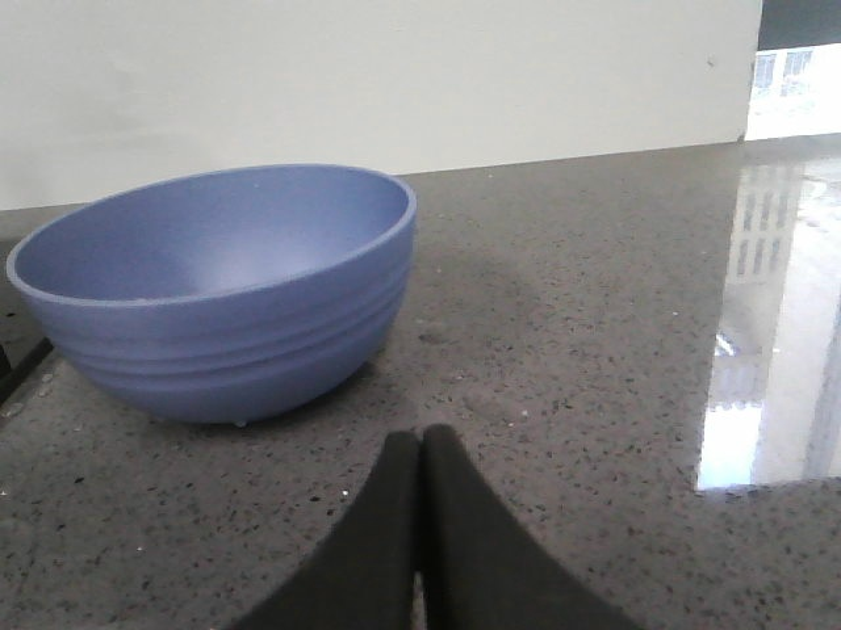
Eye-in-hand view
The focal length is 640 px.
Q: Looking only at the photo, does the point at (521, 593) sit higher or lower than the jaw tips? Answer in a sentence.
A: In the photo, the point at (521, 593) appears lower than the jaw tips.
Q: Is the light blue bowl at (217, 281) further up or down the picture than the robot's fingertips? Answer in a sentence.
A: In the picture, the light blue bowl at (217, 281) appears further up.
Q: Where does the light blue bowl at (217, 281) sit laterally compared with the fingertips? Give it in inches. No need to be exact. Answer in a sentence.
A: For the fingers to line up with the light blue bowl at (217, 281), the hand should shift 4 inches left.
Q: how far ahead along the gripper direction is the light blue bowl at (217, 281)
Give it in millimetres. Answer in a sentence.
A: Along the tool axis, the light blue bowl at (217, 281) sits beyond the tool tip by 202 millimetres.
